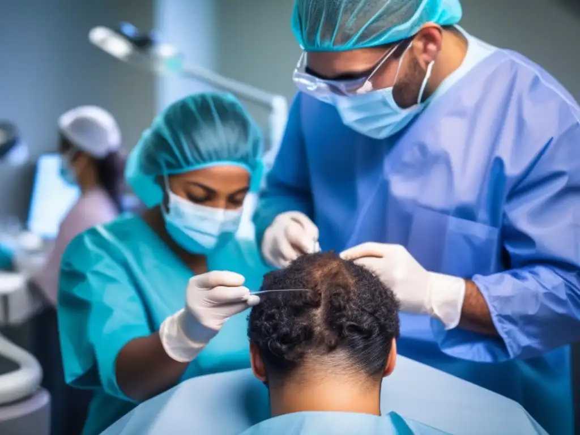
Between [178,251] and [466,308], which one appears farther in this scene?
[178,251]

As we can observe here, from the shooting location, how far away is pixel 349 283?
95cm

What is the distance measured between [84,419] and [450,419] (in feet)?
2.44

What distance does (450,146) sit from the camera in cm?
120

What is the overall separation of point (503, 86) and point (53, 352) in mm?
1144

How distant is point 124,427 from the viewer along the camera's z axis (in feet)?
3.53

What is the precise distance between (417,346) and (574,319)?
0.96ft

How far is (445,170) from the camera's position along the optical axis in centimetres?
120

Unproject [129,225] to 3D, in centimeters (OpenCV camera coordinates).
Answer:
(-32, 2, 131)

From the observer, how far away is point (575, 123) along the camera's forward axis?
1117mm

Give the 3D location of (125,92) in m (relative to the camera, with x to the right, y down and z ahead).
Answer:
(-0.49, -0.37, 1.91)

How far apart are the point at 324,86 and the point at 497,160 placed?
1.10ft

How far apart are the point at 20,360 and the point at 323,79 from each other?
3.12 feet

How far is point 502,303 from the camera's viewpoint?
109cm

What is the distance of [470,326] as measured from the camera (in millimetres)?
1129

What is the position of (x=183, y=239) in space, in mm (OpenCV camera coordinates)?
(-217, 44, 1313)

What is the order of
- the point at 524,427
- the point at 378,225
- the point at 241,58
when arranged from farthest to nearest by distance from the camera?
the point at 241,58
the point at 378,225
the point at 524,427

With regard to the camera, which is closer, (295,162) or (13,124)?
(295,162)

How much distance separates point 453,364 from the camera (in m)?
1.25

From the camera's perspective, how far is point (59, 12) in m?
1.82

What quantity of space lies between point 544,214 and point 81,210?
1.24 m

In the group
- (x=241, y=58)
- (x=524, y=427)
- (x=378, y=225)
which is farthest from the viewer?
(x=241, y=58)
